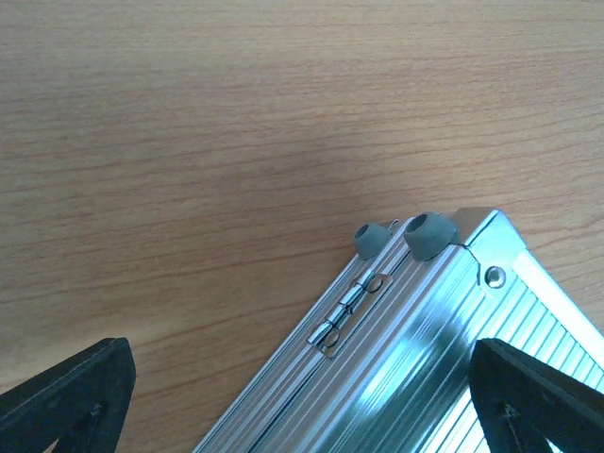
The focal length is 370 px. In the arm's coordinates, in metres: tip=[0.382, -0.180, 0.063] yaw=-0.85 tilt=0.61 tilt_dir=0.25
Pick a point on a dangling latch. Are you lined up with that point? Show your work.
Dangling latch: pixel (330, 335)
Where the gripper would land if it went straight down: (261, 329)
Error right in the picture ≈ 0.012 m
Error up in the picture ≈ 0.004 m
Picture right, in the arm's axes = (cos(yaw), sin(yaw)) = (cos(-0.85), sin(-0.85)) = (0.660, -0.751)
Picture up, in the arm's axes = (-sin(yaw), cos(yaw)) = (0.751, 0.660)
Move = error right * picture right + error up * picture up = 0.012 * (0.660, -0.751) + 0.004 * (0.751, 0.660) = (0.011, -0.006) m
New position = tip + move = (0.382, -0.180) + (0.011, -0.006) = (0.393, -0.186) m
Length of the move = sqrt(0.011^2 + (-0.006)^2) = 0.013 m
Lined up (within 0.02 m)? 0.013 < 0.02, so yes
